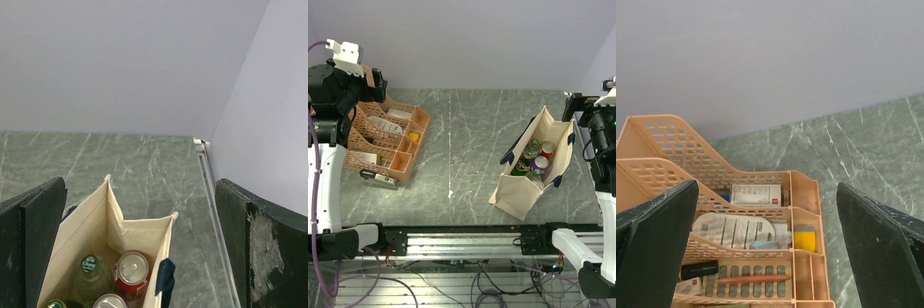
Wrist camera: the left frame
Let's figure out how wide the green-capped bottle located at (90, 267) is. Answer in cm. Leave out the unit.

6.8

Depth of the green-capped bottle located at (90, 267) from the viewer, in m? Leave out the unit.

0.373

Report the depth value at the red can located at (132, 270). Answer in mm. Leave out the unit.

425

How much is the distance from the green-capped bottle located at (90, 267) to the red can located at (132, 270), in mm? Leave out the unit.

84

